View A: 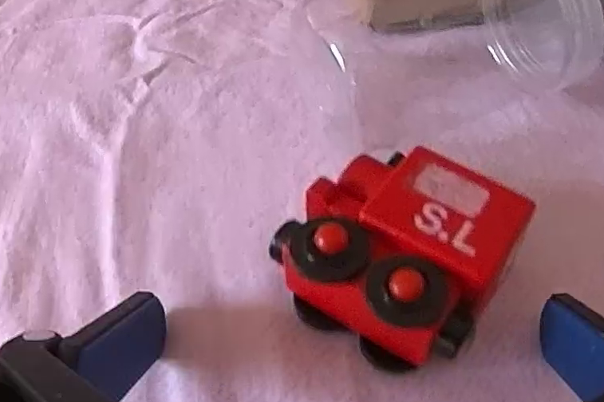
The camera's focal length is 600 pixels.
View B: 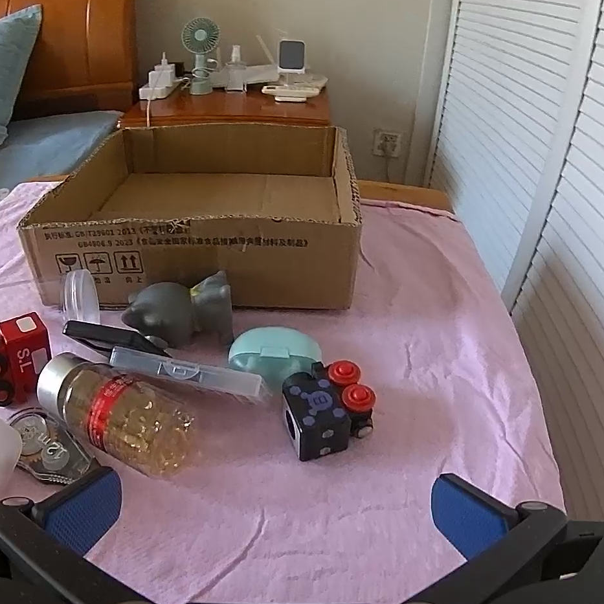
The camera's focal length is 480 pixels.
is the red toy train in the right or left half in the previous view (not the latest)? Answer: right
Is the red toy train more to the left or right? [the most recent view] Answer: left
